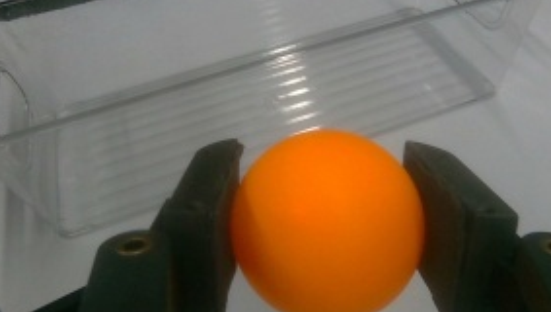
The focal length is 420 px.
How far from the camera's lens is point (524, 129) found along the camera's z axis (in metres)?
0.23

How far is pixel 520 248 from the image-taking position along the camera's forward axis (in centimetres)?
6.7

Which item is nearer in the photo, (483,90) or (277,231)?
(277,231)

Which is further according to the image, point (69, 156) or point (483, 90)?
point (483, 90)

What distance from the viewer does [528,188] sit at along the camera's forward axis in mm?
206

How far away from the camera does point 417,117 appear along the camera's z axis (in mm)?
237

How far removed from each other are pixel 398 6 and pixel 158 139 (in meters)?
0.20

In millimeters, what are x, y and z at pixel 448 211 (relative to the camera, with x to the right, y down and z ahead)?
(31, 10, 75)

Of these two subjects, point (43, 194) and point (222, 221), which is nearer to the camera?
point (222, 221)

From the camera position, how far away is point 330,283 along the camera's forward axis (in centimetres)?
7.6

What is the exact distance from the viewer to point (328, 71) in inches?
7.27

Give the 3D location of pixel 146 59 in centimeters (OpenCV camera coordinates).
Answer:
(-7.8, -5.9, 25.6)

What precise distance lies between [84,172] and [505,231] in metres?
0.17

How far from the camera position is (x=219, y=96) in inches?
6.90

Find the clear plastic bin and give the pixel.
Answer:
(240,65)

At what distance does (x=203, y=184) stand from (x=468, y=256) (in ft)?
0.16

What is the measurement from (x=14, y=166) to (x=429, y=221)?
153 mm

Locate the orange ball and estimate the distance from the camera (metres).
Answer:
(328, 225), 0.073 metres

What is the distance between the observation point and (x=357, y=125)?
229 millimetres
